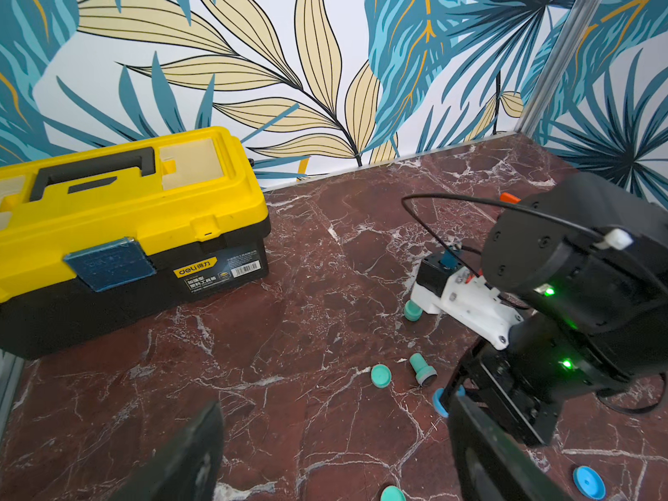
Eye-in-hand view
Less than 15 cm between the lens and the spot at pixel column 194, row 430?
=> yes
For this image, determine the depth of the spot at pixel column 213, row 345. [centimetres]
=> 39.6 cm
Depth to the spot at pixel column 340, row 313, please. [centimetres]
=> 43.1 cm
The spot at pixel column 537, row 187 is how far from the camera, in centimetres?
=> 64.0 cm
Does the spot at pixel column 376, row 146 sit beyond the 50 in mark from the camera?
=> no
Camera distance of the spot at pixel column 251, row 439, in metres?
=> 0.328 m
